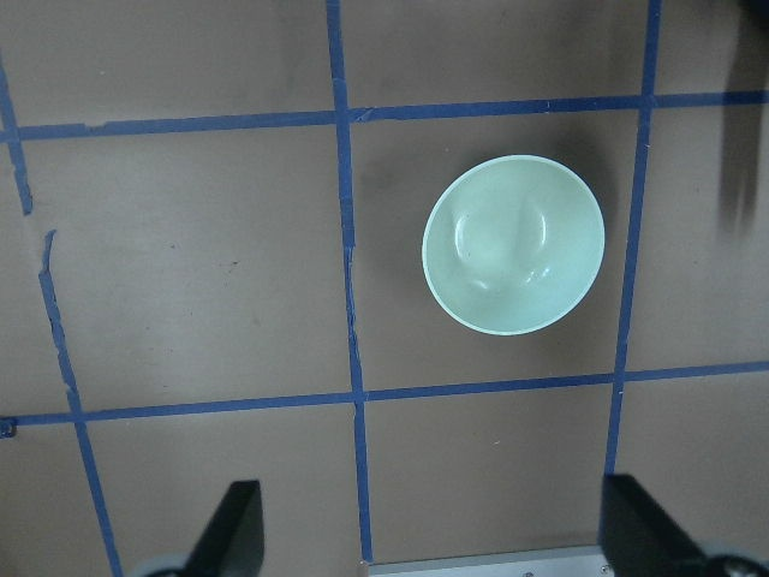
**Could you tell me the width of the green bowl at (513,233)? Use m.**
Side to side, the width of the green bowl at (513,233) is about 0.137 metres.

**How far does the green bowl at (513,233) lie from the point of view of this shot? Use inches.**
The estimated depth of the green bowl at (513,233) from the camera is 18.0 inches.

